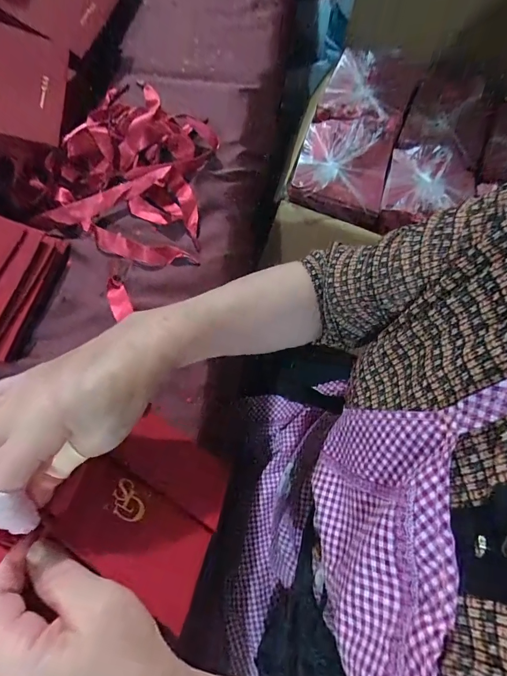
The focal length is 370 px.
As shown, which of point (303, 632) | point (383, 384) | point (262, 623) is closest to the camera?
point (383, 384)

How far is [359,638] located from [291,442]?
284mm

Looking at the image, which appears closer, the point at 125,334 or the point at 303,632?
the point at 125,334

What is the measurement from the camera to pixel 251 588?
471 mm

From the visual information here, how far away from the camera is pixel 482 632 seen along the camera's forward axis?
0.185 meters

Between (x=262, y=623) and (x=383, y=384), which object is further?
(x=262, y=623)

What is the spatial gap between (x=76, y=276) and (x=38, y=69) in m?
0.285

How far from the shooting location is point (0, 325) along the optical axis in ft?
1.185

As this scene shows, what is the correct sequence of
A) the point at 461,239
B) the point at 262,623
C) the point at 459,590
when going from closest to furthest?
the point at 459,590 < the point at 461,239 < the point at 262,623

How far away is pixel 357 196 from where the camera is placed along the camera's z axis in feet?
1.855

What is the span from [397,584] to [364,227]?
0.474 meters

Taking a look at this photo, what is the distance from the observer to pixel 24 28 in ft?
1.417

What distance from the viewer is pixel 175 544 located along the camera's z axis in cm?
26.8

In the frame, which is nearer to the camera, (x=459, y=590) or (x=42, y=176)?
(x=459, y=590)

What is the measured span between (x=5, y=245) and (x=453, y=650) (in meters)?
0.459

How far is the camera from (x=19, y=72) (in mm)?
464

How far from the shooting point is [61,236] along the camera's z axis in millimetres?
426

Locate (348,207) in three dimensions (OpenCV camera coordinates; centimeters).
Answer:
(14.4, -19.9, 56.5)

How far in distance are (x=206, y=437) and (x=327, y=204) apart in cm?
39.4

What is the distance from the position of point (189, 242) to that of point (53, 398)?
27.2cm

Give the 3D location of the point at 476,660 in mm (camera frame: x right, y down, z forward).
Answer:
(104, 151, 184)

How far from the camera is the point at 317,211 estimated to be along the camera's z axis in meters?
0.571

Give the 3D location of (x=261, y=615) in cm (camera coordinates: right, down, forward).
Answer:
(0.9, 32.2, 44.8)
